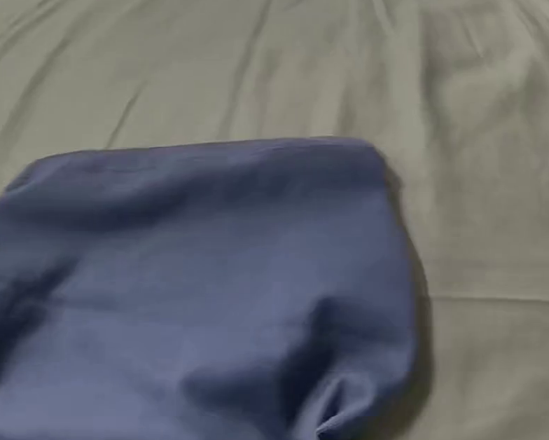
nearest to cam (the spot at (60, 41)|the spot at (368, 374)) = spot at (368, 374)
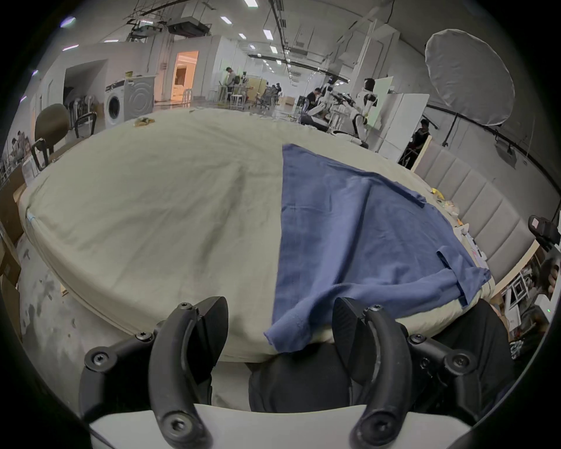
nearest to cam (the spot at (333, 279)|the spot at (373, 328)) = spot at (373, 328)
